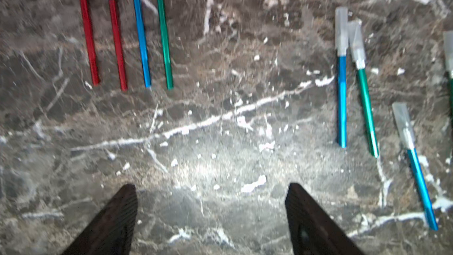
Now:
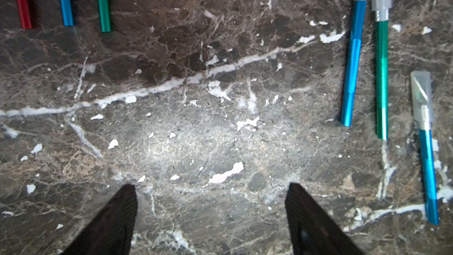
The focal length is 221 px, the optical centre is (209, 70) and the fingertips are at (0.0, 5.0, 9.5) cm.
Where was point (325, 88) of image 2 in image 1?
[324, 118]
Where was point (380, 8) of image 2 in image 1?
[358, 60]
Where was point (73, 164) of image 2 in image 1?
[149, 177]
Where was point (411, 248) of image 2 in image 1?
[418, 253]
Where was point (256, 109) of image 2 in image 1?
[272, 135]
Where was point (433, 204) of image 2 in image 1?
[430, 212]
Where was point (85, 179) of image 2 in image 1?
[156, 187]
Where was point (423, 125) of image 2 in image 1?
[408, 145]
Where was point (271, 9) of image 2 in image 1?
[277, 65]
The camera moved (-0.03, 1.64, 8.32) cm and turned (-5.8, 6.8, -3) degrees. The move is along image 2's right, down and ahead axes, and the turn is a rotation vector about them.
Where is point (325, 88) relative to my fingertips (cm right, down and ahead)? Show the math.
Same point in image 1: (324, 118)
Lens distortion: small
Corrected for the turn = (324, 118) rotated by (5.8, -6.8, 3) degrees = (289, 98)
Shift in x = 289 - 325 = -36 px
Pixels from centre = 289 - 209 = 80 px
Depth = (focal length * move right - pixels from centre * move ahead) / shift = (221 * (-0.03) - 80 * 8.32) / (-36) = (-6.63 - 665.6) / (-36) = -672.23 / (-36) = 18.7 cm
Right of the camera = (x - centre x) * depth / focal length = (325 - 209) * 18.7 / 221 = 9.8 cm
Down from the camera = (y - centre y) * depth / focal length = (88 - 70) * 18.7 / 221 = 1.5 cm
Offset = (right, down, depth) - fingertips = (9.8, 1.5, 18.7) - (0.0, 5.0, 9.5) = (9.8, -3.5, 9.2) cm
If I closed now, would that point be between the fingertips? no
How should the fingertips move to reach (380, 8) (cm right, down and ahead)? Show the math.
Same point in image 1: (358, 60)
Lens distortion: small
Corrected for the turn = (358, 60) rotated by (5.8, -6.8, 3) degrees = (324, 46)
Shift in x = 324 - 380 = -56 px
Pixels from centre = 324 - 209 = 115 px
Depth = (focal length * move right - pixels from centre * move ahead) / shift = (221 * (-0.03) - 115 * 8.32) / (-56) = (-6.63 - 956.8) / (-56) = -963.43 / (-56) = 17.2 cm
Right of the camera: about 13.4 cm
Down from the camera: about -4.5 cm
Offset = (right, down, depth) - fingertips = (13.4, -4.5, 17.2) - (0.0, 5.0, 9.5) = (13.4, -9.5, 7.7) cm
If I closed now, would that point be between the fingertips? no
